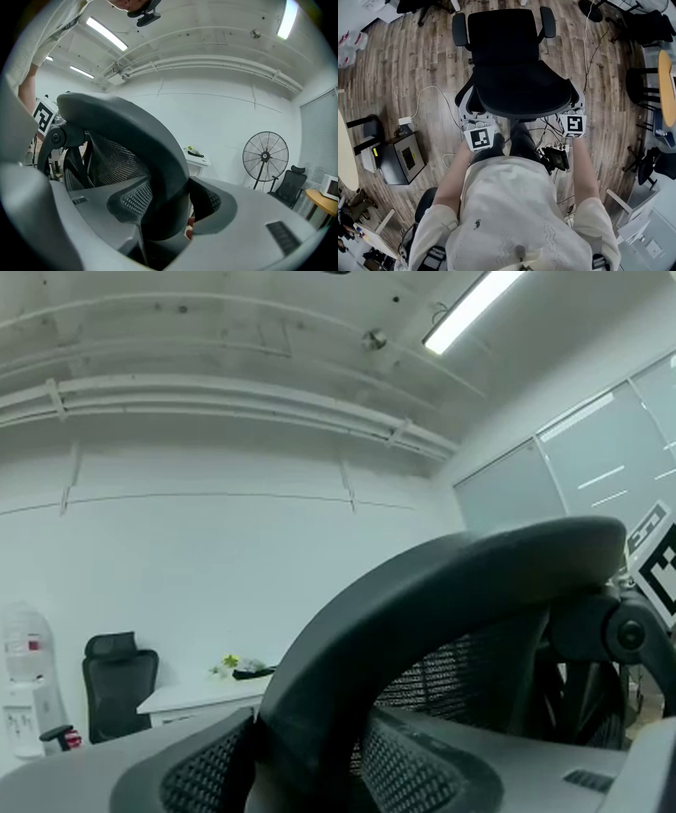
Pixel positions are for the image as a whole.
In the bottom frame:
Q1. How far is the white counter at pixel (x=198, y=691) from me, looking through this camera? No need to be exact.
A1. 1.0 meters

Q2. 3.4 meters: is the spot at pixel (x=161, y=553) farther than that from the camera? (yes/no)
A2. No

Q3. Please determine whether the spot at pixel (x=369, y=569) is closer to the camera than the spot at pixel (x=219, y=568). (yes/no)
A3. No

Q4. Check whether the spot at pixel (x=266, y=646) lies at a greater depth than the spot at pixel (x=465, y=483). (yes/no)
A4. No

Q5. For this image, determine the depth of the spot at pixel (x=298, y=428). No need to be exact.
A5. 2.8 meters

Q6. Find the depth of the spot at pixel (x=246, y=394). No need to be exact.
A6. 1.9 meters

